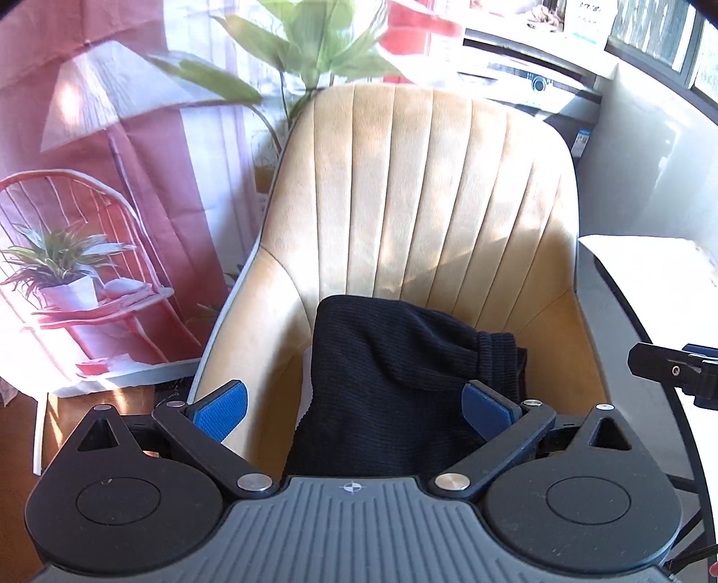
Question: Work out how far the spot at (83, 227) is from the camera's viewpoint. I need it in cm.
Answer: Looking through the camera, the spot at (83, 227) is about 38.0 cm away.

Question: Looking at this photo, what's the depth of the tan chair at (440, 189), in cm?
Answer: The distance between the lens and the tan chair at (440, 189) is 40.4 cm.

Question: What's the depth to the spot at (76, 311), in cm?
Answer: Seen from the camera, the spot at (76, 311) lies at a depth of 48.6 cm.

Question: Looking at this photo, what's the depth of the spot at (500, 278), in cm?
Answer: Looking through the camera, the spot at (500, 278) is about 46.8 cm away.

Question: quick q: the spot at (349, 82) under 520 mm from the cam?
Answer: Yes.

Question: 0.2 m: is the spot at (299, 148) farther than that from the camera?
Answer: Yes.

